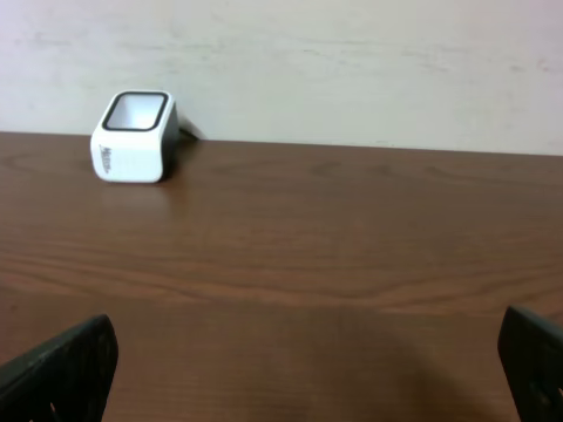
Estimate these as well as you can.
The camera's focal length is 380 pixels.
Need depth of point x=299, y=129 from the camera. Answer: 23.0 in
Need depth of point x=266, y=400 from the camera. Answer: 9.7 in
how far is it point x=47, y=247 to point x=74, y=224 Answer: 1.6 in
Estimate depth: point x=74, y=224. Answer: 16.2 in
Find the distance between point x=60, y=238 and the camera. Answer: 15.4 in
